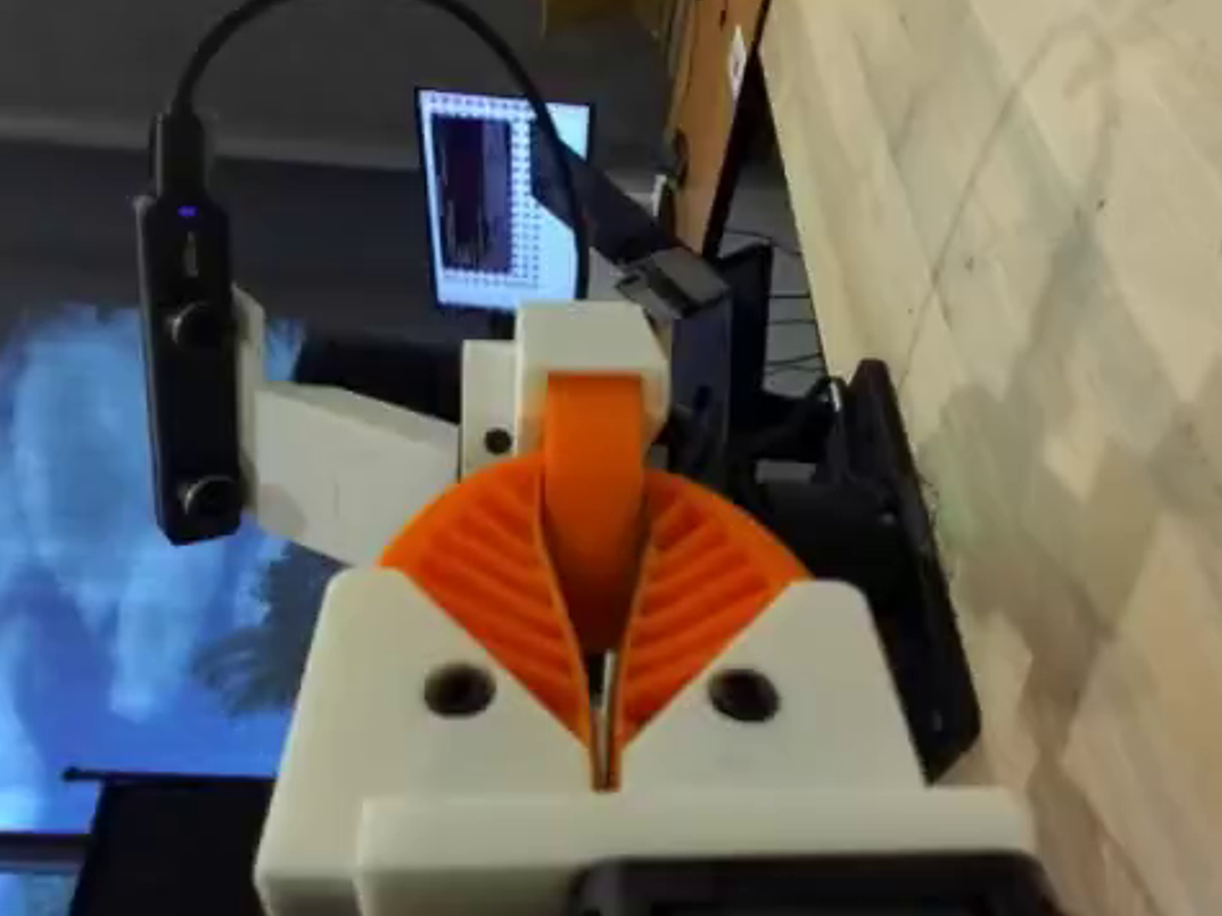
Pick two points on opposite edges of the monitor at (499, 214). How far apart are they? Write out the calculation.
True size ≈ 45.9 cm
Endpoints: (488, 97), (508, 310)
Size in the image = √((508 − 488)² + (310 − 97)²) = 214 px
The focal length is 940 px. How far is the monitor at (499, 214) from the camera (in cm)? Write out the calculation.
Depth = focal length × true size ÷ size in the image = 940 × 45.9 ÷ 214 = 201.6 cm
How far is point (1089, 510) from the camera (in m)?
0.297
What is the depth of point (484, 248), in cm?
205.7
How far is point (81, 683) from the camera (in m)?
1.921
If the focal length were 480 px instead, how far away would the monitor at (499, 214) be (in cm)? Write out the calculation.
Depth = focal length × true size ÷ size in the image = 480 × 45.9 ÷ 214 = 103.0 cm
